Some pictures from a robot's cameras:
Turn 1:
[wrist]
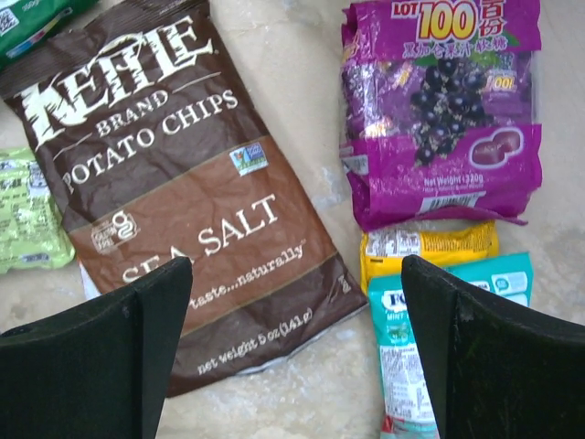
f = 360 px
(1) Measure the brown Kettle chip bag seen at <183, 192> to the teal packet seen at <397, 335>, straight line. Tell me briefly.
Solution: Approximately 19.3 cm.
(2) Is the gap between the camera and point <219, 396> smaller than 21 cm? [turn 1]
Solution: No.
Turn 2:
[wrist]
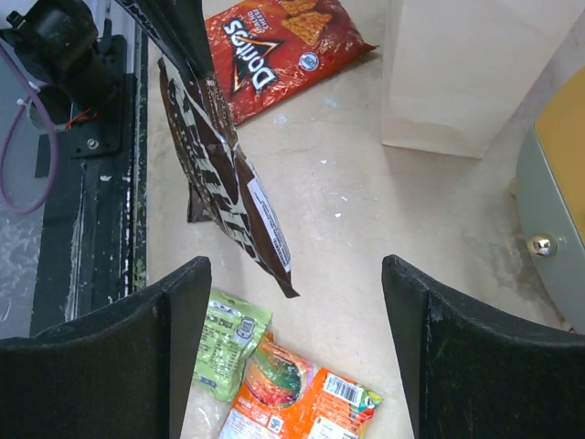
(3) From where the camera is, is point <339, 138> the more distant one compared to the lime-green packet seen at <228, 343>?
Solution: Yes.
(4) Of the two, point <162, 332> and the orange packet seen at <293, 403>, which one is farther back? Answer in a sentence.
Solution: That's the orange packet seen at <293, 403>.
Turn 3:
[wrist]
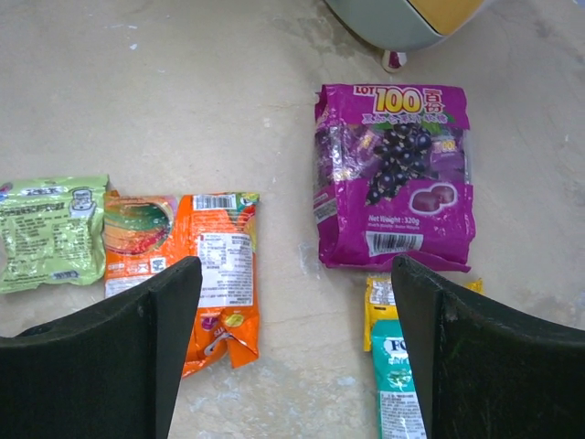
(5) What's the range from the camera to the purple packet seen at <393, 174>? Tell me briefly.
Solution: About 29.6 cm from the camera.
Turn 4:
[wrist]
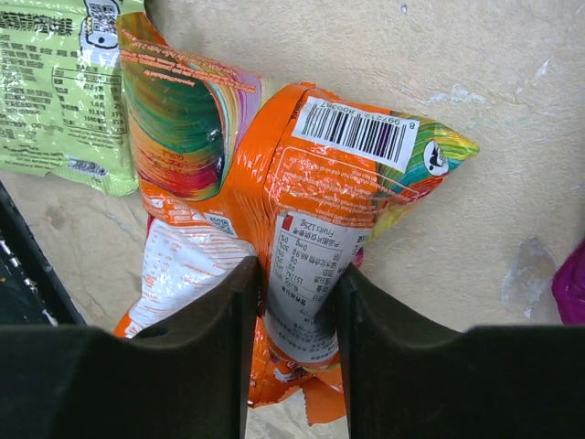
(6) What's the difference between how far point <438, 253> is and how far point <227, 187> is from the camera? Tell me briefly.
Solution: Looks like 3.7 cm.
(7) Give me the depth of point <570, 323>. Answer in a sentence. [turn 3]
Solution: That's 35.3 cm.
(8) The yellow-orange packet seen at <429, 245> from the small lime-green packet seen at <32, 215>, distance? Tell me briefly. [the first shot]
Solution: 30.7 cm
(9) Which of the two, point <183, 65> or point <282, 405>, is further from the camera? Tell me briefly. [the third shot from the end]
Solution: point <282, 405>
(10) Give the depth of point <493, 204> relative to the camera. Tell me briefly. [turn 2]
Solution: Roughly 40.5 cm.
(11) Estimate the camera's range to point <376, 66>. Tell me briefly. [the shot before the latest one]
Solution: Close to 38.1 cm.
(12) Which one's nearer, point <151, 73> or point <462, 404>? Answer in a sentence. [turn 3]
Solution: It's point <462, 404>.
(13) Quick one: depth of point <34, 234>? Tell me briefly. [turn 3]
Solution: About 29.6 cm from the camera.
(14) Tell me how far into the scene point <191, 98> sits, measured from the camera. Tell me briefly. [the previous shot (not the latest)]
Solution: Roughly 34.8 cm from the viewpoint.
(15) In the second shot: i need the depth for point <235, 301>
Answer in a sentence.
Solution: Its depth is about 39.0 cm.
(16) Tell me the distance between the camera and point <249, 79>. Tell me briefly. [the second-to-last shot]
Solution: 35.9 cm, roughly.
